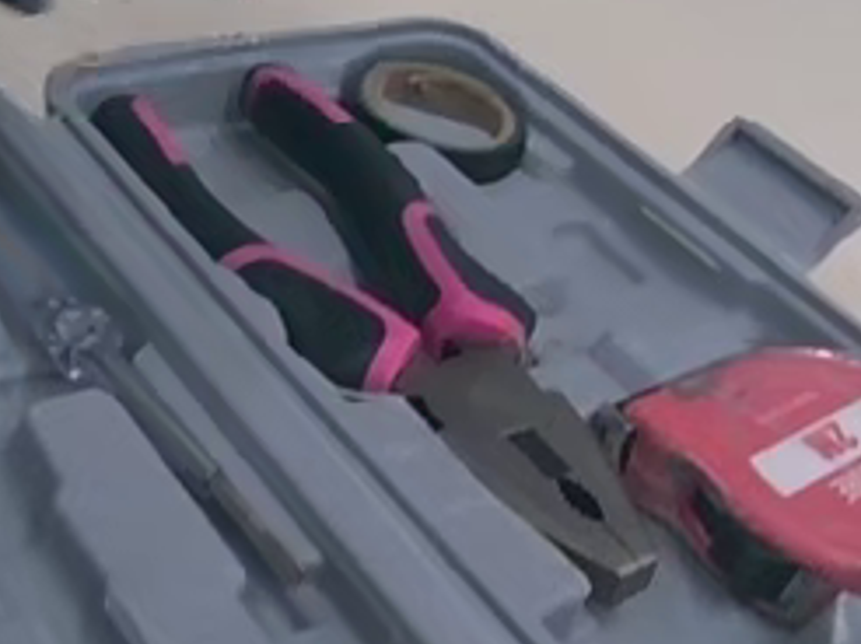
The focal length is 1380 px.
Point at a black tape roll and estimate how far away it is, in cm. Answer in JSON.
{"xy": [428, 103], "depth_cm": 33.5}
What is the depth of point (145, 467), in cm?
21.8
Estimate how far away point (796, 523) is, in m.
0.228
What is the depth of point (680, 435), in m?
0.241
